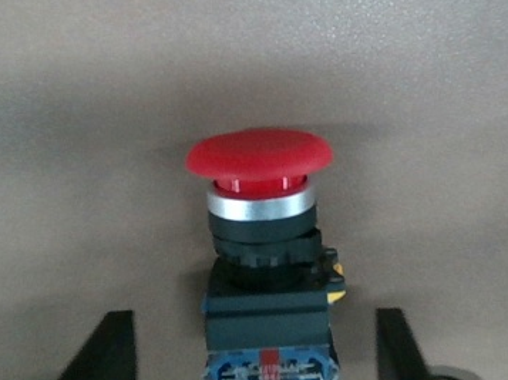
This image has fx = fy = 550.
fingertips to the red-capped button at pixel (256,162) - 6.0 centimeters.
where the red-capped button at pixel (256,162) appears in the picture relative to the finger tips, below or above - Above.
